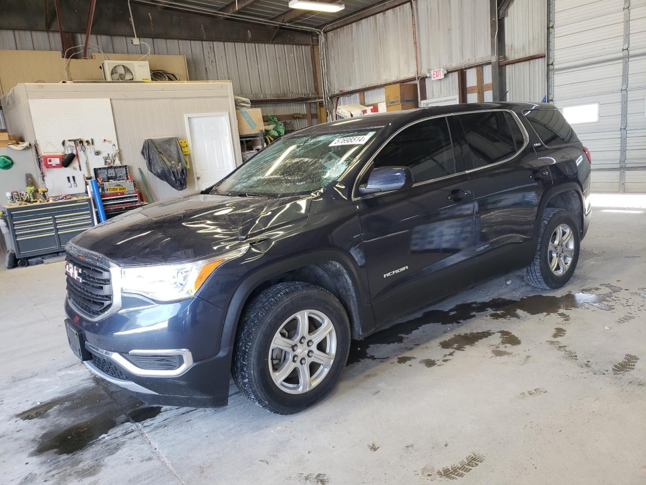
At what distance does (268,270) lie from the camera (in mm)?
2281

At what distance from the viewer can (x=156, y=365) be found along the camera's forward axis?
7.07ft

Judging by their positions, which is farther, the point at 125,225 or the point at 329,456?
the point at 125,225

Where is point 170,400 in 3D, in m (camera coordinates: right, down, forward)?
(-0.72, 0.75, 2.24)

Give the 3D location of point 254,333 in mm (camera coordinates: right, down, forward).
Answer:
(-326, 434, 2252)

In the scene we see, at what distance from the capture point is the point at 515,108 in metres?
3.77

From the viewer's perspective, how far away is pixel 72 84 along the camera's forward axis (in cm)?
863

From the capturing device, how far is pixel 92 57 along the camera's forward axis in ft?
35.6

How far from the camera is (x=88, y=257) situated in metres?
2.40

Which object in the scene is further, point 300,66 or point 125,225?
point 300,66

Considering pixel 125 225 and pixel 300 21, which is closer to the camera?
pixel 125 225

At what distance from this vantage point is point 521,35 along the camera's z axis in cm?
1024

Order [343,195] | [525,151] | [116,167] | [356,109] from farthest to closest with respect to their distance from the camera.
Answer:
[356,109] → [116,167] → [525,151] → [343,195]

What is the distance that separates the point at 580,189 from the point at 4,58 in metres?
10.9

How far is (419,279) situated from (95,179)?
7764 mm

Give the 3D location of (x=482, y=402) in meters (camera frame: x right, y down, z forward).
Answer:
(0.83, 0.84, 2.47)

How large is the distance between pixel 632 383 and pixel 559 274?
1.60 m

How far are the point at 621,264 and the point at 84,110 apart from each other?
29.0 feet

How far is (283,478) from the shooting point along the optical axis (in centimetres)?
206

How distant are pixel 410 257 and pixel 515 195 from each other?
1149mm

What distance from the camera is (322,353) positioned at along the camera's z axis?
8.34ft

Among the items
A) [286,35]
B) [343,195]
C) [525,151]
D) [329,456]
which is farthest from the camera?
[286,35]

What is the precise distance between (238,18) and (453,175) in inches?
470
